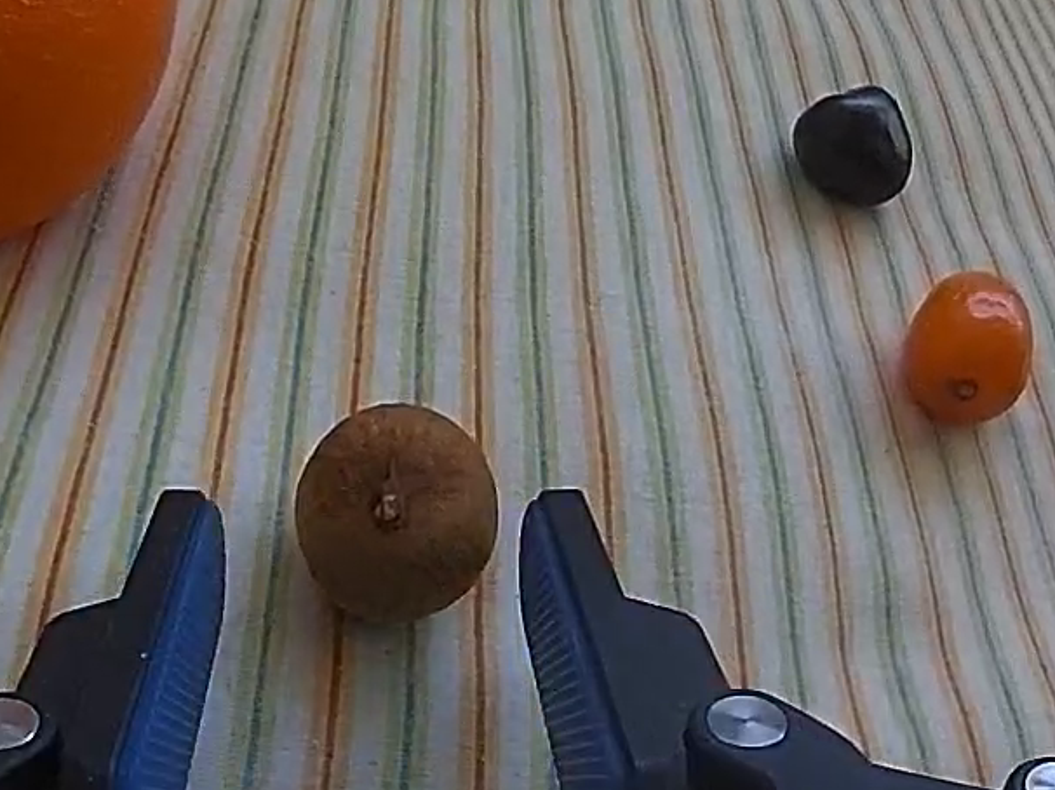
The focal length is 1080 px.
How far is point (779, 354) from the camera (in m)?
0.170
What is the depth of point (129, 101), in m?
0.159
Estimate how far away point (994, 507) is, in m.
0.157
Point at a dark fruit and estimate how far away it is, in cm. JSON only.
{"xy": [852, 145], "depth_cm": 19.2}
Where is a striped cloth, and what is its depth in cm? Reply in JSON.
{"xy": [465, 145], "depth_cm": 19.2}
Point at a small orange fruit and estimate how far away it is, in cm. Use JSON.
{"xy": [968, 340], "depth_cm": 15.8}
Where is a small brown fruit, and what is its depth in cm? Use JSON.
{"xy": [397, 498], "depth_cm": 12.2}
